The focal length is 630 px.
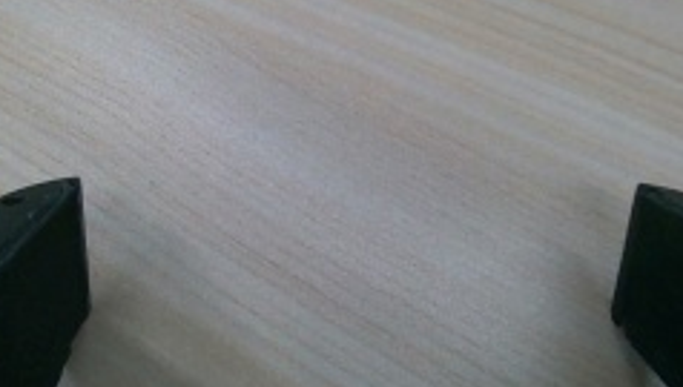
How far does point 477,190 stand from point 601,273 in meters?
0.025

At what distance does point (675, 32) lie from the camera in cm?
13.4

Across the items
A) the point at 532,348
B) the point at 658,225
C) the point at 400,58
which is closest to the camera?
the point at 658,225

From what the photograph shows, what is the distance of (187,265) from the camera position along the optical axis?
0.348 feet

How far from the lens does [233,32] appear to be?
126 mm

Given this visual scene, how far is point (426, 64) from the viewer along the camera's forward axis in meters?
0.126

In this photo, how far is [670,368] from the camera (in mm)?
84

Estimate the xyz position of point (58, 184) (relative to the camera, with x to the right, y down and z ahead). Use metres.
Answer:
(-0.036, -0.001, 0.076)

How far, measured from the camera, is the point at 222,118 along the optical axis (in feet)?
0.387

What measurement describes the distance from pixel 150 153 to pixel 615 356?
0.285 ft

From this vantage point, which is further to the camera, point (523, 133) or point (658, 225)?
point (523, 133)

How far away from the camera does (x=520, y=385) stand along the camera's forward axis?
4.04 inches

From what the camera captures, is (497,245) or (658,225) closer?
(658,225)

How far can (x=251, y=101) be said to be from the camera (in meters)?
0.120

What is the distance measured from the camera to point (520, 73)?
12.7 centimetres

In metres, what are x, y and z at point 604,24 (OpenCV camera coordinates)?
(0.055, -0.036, 0.134)

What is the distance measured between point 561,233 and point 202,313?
64 mm

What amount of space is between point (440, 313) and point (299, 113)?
0.147 feet

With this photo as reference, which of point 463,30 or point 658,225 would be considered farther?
point 463,30

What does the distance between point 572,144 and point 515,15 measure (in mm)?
32

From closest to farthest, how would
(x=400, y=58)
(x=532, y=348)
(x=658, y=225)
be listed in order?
1. (x=658, y=225)
2. (x=532, y=348)
3. (x=400, y=58)

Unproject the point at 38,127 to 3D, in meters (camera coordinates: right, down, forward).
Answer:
(-0.058, -0.013, 0.114)

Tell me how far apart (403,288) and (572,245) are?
0.031 meters
